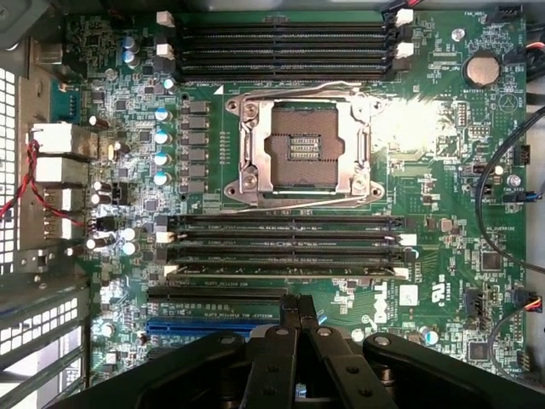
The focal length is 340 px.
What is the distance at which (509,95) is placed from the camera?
0.213 meters

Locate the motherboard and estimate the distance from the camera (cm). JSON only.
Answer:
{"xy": [444, 221], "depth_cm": 21.3}

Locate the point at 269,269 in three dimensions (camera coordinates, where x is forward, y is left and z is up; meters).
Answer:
(0.216, 0.001, -0.039)

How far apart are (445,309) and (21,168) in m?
0.270

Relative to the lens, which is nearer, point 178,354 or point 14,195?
point 178,354

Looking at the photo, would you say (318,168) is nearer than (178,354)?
No

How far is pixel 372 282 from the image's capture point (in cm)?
21.5

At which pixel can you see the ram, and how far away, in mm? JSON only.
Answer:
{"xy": [284, 271], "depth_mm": 215}

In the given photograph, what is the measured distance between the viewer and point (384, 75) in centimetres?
21.0

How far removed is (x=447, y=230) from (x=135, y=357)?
0.220 metres

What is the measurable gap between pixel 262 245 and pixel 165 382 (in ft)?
0.456

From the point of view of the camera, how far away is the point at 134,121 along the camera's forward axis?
0.728 ft

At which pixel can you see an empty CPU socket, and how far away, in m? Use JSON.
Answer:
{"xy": [303, 146], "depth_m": 0.216}

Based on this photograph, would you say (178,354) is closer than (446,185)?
Yes

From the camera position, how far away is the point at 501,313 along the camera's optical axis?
21.3 cm

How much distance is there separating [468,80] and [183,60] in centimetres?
18.3

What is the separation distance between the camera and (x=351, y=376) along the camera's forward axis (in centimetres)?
8.0

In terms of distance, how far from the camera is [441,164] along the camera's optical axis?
21.4 cm

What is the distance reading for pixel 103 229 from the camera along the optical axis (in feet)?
0.686

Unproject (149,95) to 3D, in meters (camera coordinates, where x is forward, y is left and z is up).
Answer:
(0.222, 0.081, 0.075)
